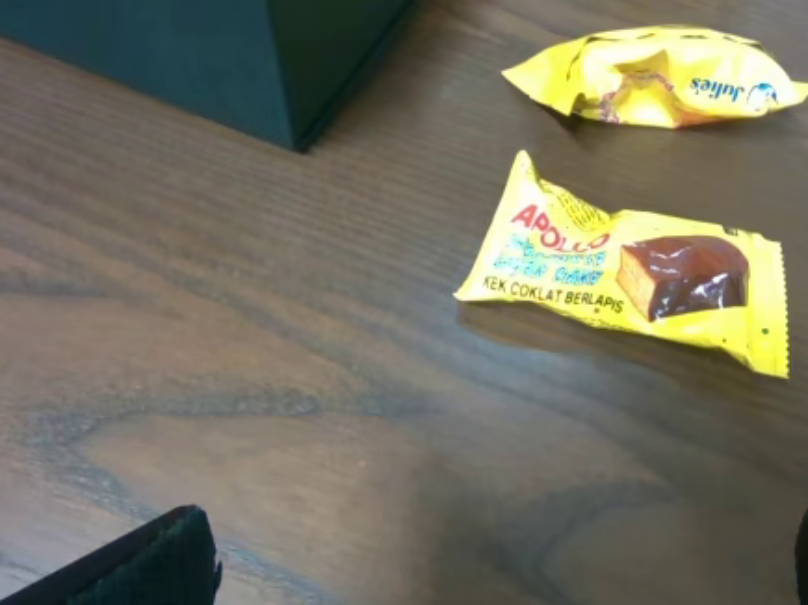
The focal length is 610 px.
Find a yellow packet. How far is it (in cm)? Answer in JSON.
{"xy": [677, 279], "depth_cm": 19.5}
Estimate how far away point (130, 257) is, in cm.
19.9
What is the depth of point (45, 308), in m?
0.186
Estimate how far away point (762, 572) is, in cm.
18.0
